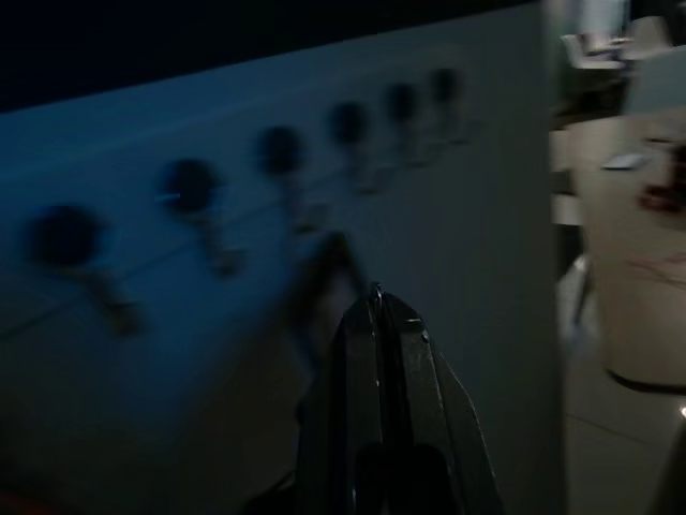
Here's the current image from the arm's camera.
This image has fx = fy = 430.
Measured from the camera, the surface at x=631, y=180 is 771 millimeters away.
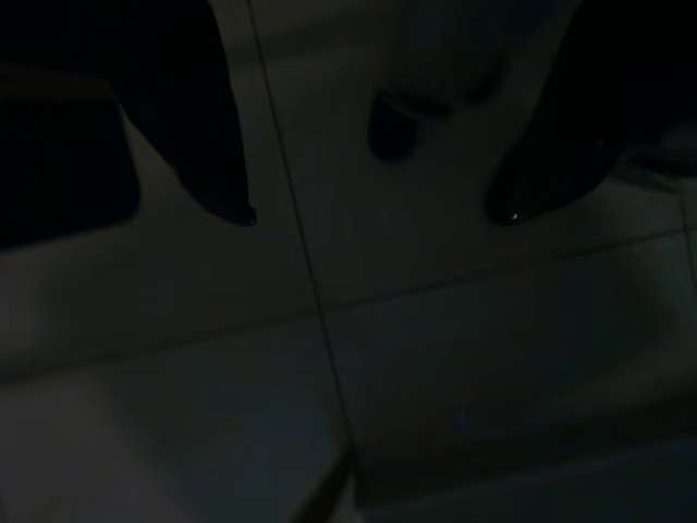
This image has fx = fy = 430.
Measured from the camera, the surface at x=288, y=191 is 642 millimeters away.
